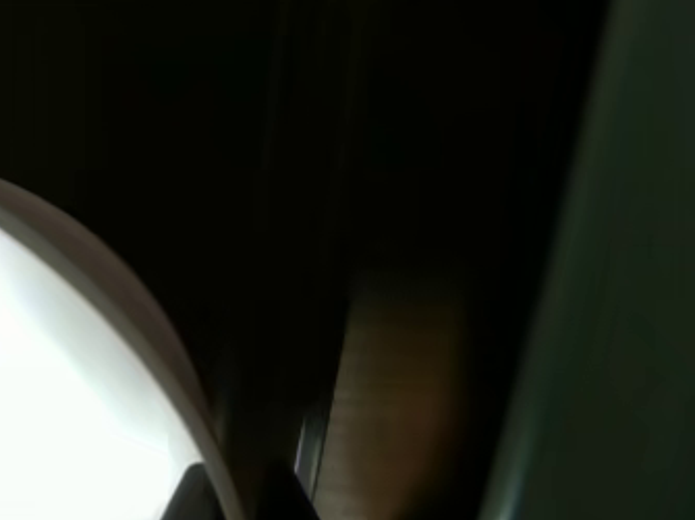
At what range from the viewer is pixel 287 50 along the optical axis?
0.108 m

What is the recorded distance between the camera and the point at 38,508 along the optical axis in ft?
0.339

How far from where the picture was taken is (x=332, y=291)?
12.1 cm

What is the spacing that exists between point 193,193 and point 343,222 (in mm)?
26

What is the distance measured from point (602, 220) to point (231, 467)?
7.8 centimetres

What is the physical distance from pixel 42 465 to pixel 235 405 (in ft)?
0.118

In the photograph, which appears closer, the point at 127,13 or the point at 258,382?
the point at 127,13

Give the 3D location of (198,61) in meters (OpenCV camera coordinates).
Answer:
(-0.024, -0.032, 0.105)

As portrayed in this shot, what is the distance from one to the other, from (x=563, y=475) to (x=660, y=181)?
0.055m

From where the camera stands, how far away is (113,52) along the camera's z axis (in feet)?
0.333

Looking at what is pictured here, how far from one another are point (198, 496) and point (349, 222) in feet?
0.184

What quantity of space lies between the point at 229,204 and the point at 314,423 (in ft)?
0.148

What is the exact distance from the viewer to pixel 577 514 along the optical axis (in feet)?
0.440

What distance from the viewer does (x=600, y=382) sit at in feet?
0.418

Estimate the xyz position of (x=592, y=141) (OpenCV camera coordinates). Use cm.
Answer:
(3.9, -1.9, 11.7)

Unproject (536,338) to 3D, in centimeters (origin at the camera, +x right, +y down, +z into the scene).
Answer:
(3.3, 1.4, 12.7)

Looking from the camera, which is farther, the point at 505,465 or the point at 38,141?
the point at 505,465

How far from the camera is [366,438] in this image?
0.429 ft

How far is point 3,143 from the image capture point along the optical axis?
0.101 metres

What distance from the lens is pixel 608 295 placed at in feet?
0.405
